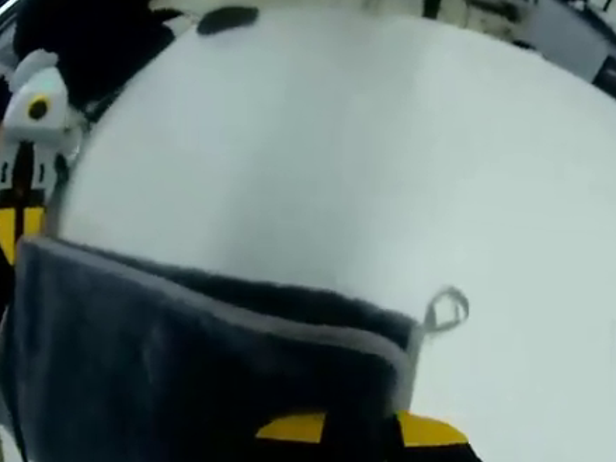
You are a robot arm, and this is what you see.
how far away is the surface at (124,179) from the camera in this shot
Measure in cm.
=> 23.7 centimeters
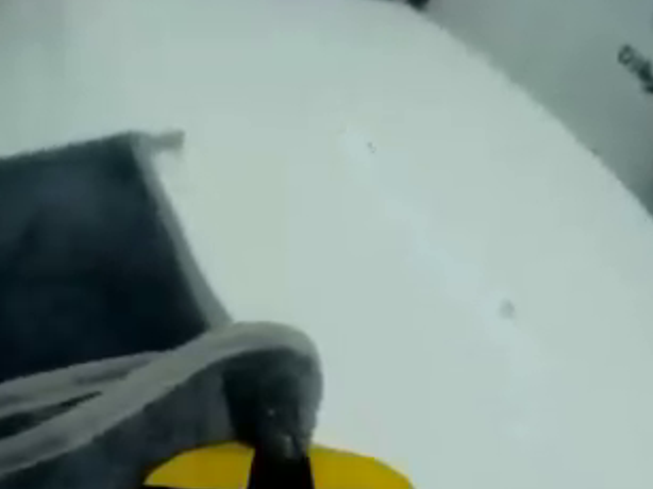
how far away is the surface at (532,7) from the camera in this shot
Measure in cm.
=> 208.1 centimeters
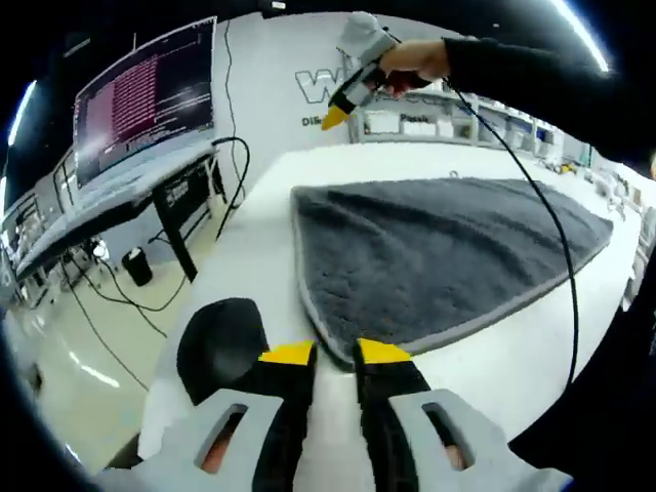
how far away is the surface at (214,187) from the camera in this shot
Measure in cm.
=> 235.0 centimeters
